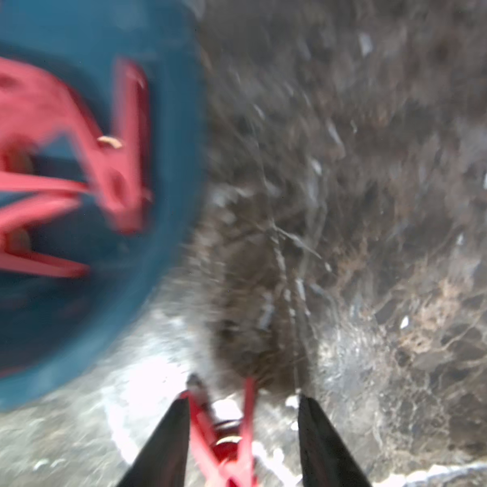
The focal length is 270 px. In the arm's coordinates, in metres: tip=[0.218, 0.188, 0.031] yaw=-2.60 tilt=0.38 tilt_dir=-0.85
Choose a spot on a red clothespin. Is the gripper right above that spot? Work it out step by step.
Red clothespin: pixel (227, 438)
Where the gripper would land: (247, 369)
Error right in the image ≈ -0.009 m
Error up in the image ≈ -0.028 m
Image right, in the arm's axes = (cos(yaw), sin(yaw)) = (cos(-2.60), sin(-2.60)) = (-0.857, -0.516)
Image up, in the arm's axes = (-sin(yaw), cos(yaw)) = (0.516, -0.857)
Move = error right × image right + error up × image up = -0.009 × (-0.857, -0.516) + (-0.028) × (0.516, -0.857) = (-0.007, 0.029) m
New position = tip + move = (0.218, 0.188) + (-0.007, 0.029) = (0.211, 0.217) m
Length of the move = √((-0.007)² + 0.029²) = 0.030 m
Lined up (within 0.02 m)? 0.030 ≥ 0.02, so no
